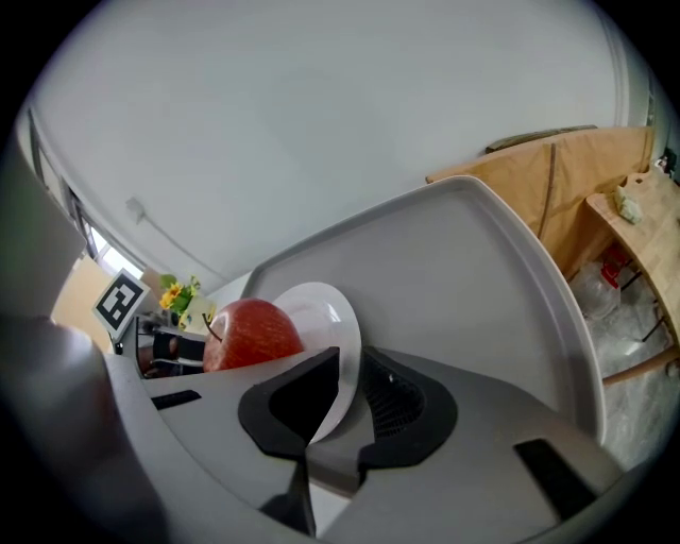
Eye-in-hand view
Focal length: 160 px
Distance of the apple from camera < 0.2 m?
yes
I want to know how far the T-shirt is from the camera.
T-shirt not found
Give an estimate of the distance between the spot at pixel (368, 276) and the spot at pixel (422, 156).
approximately 0.338 m
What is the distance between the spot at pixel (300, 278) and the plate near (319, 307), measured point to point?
approximately 0.077 m
